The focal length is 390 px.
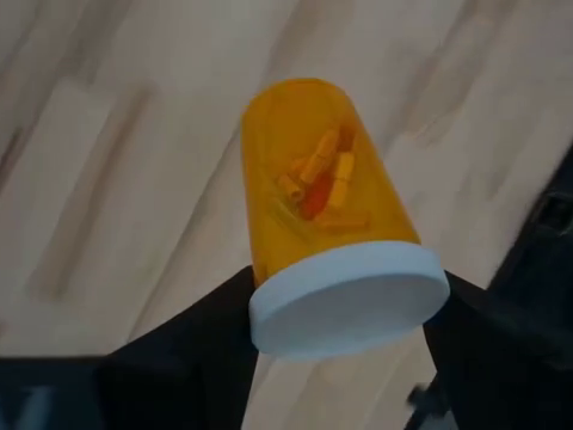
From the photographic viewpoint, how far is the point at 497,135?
1.314 feet

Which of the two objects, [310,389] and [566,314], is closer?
[310,389]

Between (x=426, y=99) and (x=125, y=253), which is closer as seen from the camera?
(x=125, y=253)

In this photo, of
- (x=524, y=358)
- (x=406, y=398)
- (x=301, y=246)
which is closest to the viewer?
(x=524, y=358)

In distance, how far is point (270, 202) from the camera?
0.092 metres

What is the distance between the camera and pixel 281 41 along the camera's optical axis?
0.332m

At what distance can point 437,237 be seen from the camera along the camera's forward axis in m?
0.412

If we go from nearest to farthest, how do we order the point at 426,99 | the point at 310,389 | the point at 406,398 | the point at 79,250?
the point at 79,250, the point at 426,99, the point at 310,389, the point at 406,398

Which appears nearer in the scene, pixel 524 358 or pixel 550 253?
pixel 524 358

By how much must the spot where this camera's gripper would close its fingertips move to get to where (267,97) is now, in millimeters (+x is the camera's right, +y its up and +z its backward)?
(-22, 54, -5)

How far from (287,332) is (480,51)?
0.398 metres

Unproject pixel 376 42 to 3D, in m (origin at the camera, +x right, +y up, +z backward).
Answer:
(0.083, 0.158, -0.350)

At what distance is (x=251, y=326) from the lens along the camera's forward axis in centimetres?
8.3

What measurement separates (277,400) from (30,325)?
24.4 cm

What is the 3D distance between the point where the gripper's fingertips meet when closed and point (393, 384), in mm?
394

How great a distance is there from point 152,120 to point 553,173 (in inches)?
17.07

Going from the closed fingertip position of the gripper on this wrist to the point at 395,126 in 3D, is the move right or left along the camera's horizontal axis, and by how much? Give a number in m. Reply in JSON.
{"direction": "right", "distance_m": 0.090}

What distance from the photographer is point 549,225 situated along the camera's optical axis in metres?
0.428

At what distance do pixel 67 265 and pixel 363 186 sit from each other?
1.054 feet

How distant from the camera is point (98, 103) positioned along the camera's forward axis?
31.2cm

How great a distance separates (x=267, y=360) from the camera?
0.398 m

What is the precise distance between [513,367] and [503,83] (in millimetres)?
410

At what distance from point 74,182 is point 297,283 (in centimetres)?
30.3

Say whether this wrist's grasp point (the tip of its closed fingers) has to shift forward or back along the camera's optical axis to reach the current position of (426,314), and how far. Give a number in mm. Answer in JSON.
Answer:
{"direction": "back", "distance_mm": 18}

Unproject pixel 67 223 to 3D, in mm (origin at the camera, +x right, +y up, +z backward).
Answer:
(-179, -7, -327)

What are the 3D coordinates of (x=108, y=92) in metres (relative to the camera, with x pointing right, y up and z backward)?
(-0.140, 0.096, -0.312)

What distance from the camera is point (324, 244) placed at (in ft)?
0.259
